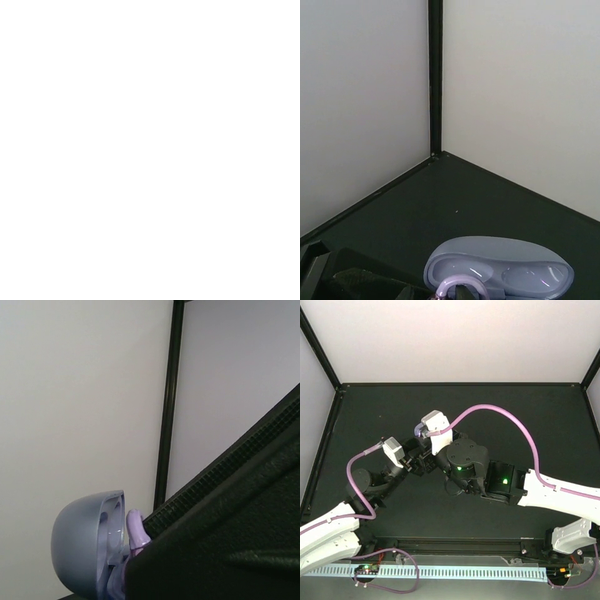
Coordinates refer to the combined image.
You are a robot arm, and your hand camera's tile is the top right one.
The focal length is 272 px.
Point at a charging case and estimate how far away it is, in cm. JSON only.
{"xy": [500, 269], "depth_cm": 11.5}
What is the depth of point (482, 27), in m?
0.663
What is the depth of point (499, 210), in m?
0.680
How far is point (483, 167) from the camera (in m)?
0.842
